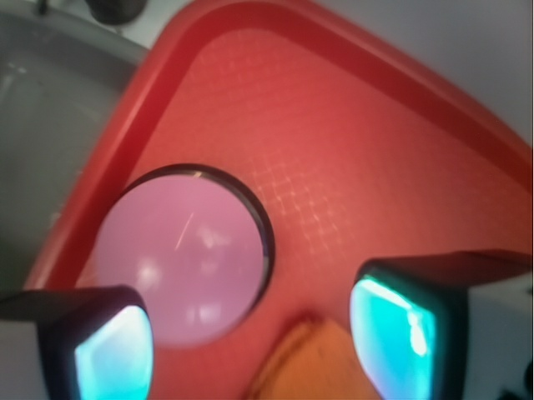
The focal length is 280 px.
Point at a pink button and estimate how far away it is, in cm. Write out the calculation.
Pixel: (179, 250)
Edge pixels: (117, 201), (253, 307)
Span in pixels = sqrt((253 - 117)^2 + (307 - 201)^2) = 172 px
Real span: about 7.1 cm
Depth = focal length * real span / span in pixels = 280 * 7.1 / 172 = 11.6 cm
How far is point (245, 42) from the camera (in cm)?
14.8
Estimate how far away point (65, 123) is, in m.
0.194
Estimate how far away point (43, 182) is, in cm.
19.5
